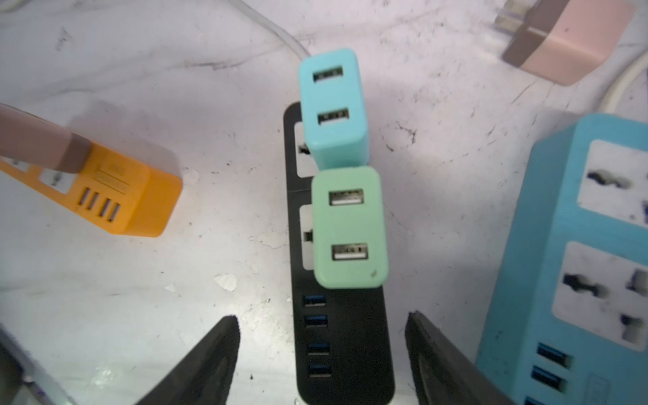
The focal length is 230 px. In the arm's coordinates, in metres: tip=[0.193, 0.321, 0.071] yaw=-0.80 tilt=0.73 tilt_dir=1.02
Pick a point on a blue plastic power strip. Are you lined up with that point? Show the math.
Blue plastic power strip: pixel (552, 363)
Where the gripper would land, going straight down: (328, 311)
Offset right in the picture ≈ 0.098 m
Offset up in the picture ≈ -0.017 m
Picture right, in the arm's axes = (cos(yaw), sin(yaw)) = (cos(-0.80), sin(-0.80)) = (0.697, -0.717)
Picture up, in the arm's axes = (-sin(yaw), cos(yaw)) = (0.717, 0.697)
Move = offset right * picture right + offset up * picture up = 0.098 * (0.697, -0.717) + (-0.017) * (0.717, 0.697) = (0.056, -0.082) m
Target = tip + move = (0.193, 0.321) + (0.056, -0.082) = (0.249, 0.239) m
Distance to move = sqrt(0.056^2 + (-0.082)^2) = 0.099 m
Lined up (within 0.02 m)? 0.099 >= 0.02, so no
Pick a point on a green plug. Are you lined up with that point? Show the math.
Green plug: pixel (349, 239)
Where the gripper would land, going straight down: (328, 311)
Offset right in the picture ≈ 0.017 m
Offset up in the picture ≈ 0.031 m
Picture right, in the arm's axes = (cos(yaw), sin(yaw)) = (cos(-0.80), sin(-0.80)) = (0.697, -0.717)
Picture up, in the arm's axes = (-sin(yaw), cos(yaw)) = (0.717, 0.697)
Move = offset right * picture right + offset up * picture up = 0.017 * (0.697, -0.717) + 0.031 * (0.717, 0.697) = (0.034, 0.009) m
Target = tip + move = (0.193, 0.321) + (0.034, 0.009) = (0.227, 0.330) m
Distance to move = sqrt(0.034^2 + 0.009^2) = 0.035 m
Lined up (within 0.02 m)? 0.035 >= 0.02, so no
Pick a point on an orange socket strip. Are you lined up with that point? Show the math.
Orange socket strip: pixel (120, 193)
Where the gripper would land, going straight down: (328, 311)
Offset right in the picture ≈ -0.145 m
Offset up in the picture ≈ 0.066 m
Picture right, in the arm's axes = (cos(yaw), sin(yaw)) = (cos(-0.80), sin(-0.80)) = (0.697, -0.717)
Picture up, in the arm's axes = (-sin(yaw), cos(yaw)) = (0.717, 0.697)
Move = offset right * picture right + offset up * picture up = -0.145 * (0.697, -0.717) + 0.066 * (0.717, 0.697) = (-0.054, 0.150) m
Target = tip + move = (0.193, 0.321) + (-0.054, 0.150) = (0.139, 0.471) m
Distance to move = sqrt((-0.054)^2 + 0.150^2) = 0.159 m
Lined up (within 0.02 m)? 0.159 >= 0.02, so no
